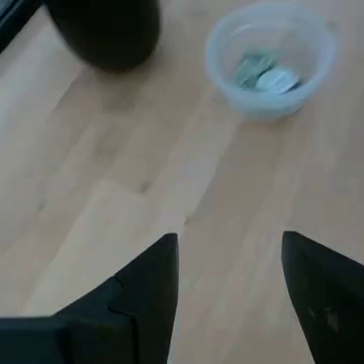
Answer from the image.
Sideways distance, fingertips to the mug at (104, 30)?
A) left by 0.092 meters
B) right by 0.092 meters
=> A
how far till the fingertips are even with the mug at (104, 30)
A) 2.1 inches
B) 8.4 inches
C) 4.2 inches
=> B
